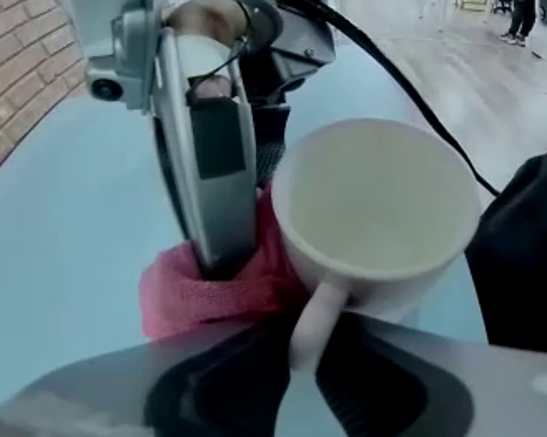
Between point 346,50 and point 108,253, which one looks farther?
point 346,50

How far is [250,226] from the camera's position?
0.114m

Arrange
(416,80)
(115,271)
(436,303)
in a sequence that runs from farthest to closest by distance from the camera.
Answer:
(416,80), (115,271), (436,303)

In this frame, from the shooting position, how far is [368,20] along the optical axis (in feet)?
7.767

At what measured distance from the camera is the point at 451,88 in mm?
1394

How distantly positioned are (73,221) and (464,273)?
367 mm

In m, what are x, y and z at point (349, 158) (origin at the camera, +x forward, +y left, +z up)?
(0.117, -0.038, 0.029)

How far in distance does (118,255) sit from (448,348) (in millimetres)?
239

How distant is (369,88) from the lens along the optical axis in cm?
28.0

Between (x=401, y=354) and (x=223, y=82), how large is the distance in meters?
0.116

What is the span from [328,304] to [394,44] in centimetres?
275.6

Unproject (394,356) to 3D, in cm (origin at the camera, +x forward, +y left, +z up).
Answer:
(6.8, -3.6, -4.3)

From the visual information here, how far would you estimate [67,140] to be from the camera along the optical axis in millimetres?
369

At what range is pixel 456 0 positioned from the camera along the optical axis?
2.068m

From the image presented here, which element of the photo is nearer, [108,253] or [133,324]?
[133,324]

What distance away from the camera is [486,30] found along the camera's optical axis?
1.906 metres

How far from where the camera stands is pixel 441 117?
4.103 feet

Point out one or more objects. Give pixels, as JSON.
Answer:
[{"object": "cloth", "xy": [211, 286]}]
